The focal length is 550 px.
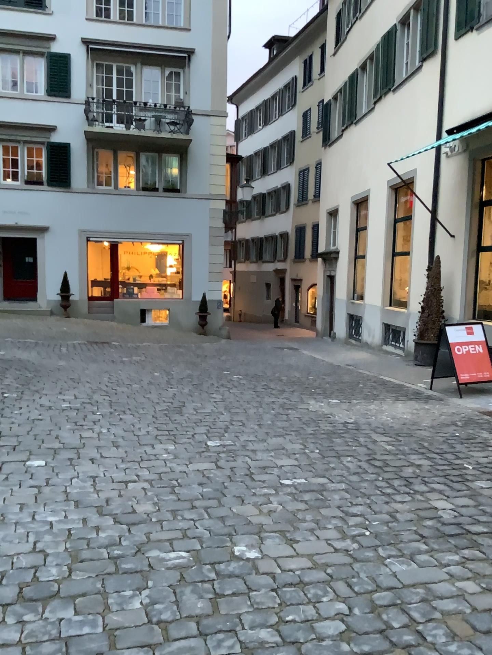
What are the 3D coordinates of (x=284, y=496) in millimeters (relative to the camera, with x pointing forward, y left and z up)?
(3379, -244, -1090)

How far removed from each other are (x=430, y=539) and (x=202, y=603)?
133cm

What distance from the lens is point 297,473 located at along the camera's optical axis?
3.82 meters

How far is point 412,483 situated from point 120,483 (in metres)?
1.94

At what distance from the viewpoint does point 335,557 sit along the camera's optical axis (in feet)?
8.61

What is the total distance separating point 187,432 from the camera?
15.4ft

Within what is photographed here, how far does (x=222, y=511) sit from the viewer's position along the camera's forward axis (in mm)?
3088

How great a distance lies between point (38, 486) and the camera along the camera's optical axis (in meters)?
3.26

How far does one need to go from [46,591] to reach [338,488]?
1.95 meters

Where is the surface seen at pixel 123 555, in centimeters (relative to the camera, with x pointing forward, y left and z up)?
(252, 56, -109)

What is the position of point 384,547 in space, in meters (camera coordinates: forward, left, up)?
(2.75, -0.70, -1.15)

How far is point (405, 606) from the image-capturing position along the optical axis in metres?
2.26

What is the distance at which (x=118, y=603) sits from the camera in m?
2.15

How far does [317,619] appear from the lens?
2.14 metres

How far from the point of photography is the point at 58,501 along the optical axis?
10.1 ft
